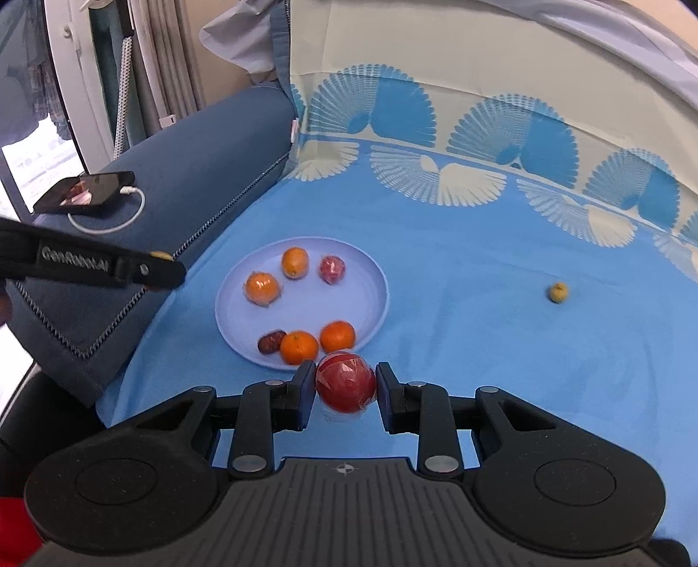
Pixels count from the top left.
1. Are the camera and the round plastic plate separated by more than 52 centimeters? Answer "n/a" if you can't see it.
No
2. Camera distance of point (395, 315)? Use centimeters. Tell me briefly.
I'd estimate 37.6 centimeters.
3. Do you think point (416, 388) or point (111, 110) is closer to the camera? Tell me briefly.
Point (416, 388), I think.
